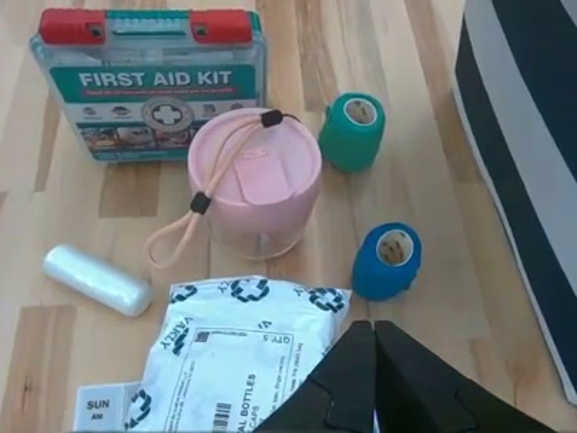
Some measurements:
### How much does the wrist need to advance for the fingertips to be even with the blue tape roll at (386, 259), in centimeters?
22.8 centimeters.

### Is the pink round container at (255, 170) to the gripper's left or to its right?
Left.

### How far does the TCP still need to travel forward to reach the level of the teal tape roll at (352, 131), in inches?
11.8 inches.

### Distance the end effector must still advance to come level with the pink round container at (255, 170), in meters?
0.210 meters.

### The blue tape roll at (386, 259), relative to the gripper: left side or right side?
Right.

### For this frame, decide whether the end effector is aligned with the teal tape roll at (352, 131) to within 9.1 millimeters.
No.

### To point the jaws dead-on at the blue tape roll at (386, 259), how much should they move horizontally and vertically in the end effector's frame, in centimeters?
3.2 centimeters to the right, 6.6 centimeters down.

